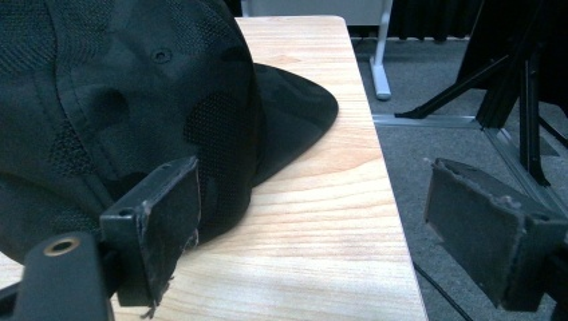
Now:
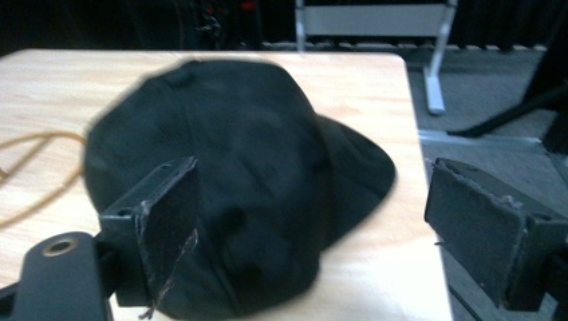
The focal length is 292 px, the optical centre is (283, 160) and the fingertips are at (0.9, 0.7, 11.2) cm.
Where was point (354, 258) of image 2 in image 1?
[292, 187]
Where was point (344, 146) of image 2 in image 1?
[282, 86]
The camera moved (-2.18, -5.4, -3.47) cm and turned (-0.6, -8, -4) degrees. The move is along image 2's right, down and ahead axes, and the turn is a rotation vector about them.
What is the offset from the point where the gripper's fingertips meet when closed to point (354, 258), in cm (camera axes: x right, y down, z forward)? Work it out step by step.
In image 1: (292, 187)
Lens distortion: small
Corrected for the turn = (292, 187) rotated by (0.6, 8, 4) degrees = (331, 186)
Parallax in y = 186 - 258 = -72 px
Pixels from centre = 186 - 160 = 26 px
Depth = (focal length * move down - pixels from centre * move ahead) / parallax = (292 * (-5.4) - 26 * (-3.47)) / (-72) = (-1576.8 - (-90.22)) / (-72) = -1486.58 / (-72) = 20.6 cm
Right of the camera = (x - centre x) * depth / focal length = (354 - 283) * 20.6 / 292 = 5.0 cm
Down from the camera = (y - centre y) * depth / focal length = (258 - 160) * 20.6 / 292 = 6.9 cm
From the fingertips = (right, down, depth) - fingertips = (5.0, 6.9, 20.6) - (0.9, 0.7, 11.2) = (4.1, 6.2, 9.4) cm
If I closed now, would that point be between the fingertips? no
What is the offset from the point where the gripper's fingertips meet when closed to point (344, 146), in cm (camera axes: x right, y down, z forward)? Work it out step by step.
In image 1: (282, 86)
Lens distortion: small
Corrected for the turn = (282, 86) rotated by (0.6, 8, 4) degrees = (328, 83)
Parallax in y = 83 - 146 = -63 px
Pixels from centre = 83 - 160 = -77 px
Depth = (focal length * move down - pixels from centre * move ahead) / parallax = (292 * (-5.4) - (-77) * (-3.47)) / (-63) = (-1576.8 - 267.19) / (-63) = -1843.99 / (-63) = 29.3 cm
Right of the camera = (x - centre x) * depth / focal length = (344 - 283) * 29.3 / 292 = 6.1 cm
Down from the camera = (y - centre y) * depth / focal length = (146 - 160) * 29.3 / 292 = -1.4 cm
From the fingertips = (right, down, depth) - fingertips = (6.1, -1.4, 29.3) - (0.9, 0.7, 11.2) = (5.2, -2.1, 18.1) cm
If I closed now, would that point be between the fingertips? no
